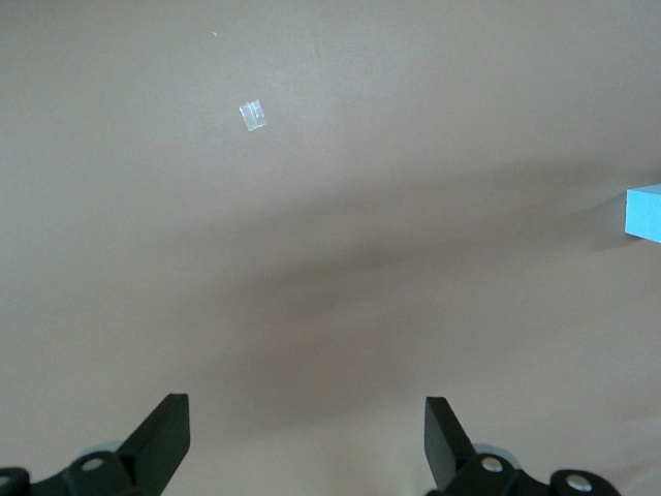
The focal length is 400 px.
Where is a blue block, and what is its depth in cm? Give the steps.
Position in the image: (643, 215)
Endpoints: (642, 187), (642, 238)
Apparent span = 238 - 187 = 51 px
True span ≈ 6.7 cm
Depth = focal length × true span / apparent span = 400 × 6.7 / 51 = 52.5 cm
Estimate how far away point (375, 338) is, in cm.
55.9
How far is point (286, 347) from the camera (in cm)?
55.5
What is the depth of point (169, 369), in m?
0.551
